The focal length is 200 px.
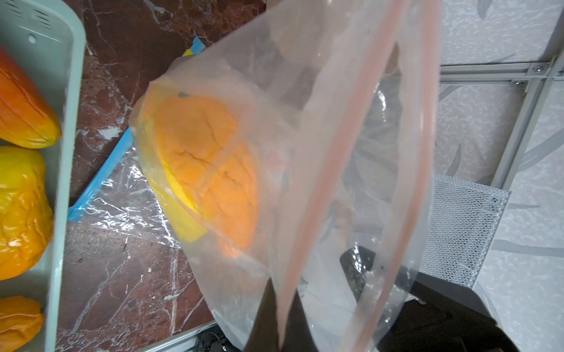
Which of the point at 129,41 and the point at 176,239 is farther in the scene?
the point at 176,239

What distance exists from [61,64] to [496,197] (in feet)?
2.358

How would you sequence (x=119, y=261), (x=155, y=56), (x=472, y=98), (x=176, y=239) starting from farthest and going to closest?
1. (x=472, y=98)
2. (x=176, y=239)
3. (x=119, y=261)
4. (x=155, y=56)

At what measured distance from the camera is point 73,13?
144mm

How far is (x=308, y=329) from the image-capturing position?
0.214 feet

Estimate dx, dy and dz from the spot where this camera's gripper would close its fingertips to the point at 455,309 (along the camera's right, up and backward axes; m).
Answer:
(0.095, -0.018, -0.012)

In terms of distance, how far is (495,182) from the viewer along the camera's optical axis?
1.454 ft

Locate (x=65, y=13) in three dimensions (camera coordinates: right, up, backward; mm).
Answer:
(-154, 109, -141)

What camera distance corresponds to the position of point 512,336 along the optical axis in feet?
1.358

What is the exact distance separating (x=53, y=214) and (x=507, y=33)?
786mm

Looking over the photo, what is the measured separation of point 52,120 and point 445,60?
0.765 meters

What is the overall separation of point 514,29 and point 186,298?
80.6cm

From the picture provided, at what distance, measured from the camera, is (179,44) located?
26.1 cm

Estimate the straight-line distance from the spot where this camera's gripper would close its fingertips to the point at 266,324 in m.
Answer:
0.030

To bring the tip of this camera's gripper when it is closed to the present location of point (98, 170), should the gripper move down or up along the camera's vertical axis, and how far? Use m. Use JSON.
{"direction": "up", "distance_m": 0.055}

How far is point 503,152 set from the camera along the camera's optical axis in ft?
1.451

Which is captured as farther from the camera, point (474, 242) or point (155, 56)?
point (474, 242)

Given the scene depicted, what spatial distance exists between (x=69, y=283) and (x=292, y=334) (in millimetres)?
343

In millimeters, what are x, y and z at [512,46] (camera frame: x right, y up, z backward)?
(490, 256, -417)

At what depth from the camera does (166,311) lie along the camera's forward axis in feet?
1.180

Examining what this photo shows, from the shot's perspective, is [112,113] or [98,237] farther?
[98,237]

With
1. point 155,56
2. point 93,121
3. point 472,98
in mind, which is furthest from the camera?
point 472,98

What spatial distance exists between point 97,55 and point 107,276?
268 mm

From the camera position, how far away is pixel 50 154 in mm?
209

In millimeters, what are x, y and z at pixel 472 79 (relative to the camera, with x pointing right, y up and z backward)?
(485, 228, -500)

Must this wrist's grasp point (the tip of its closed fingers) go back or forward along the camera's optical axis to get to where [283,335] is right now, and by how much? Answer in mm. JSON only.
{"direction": "back", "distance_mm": 33}

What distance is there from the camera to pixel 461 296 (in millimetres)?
109
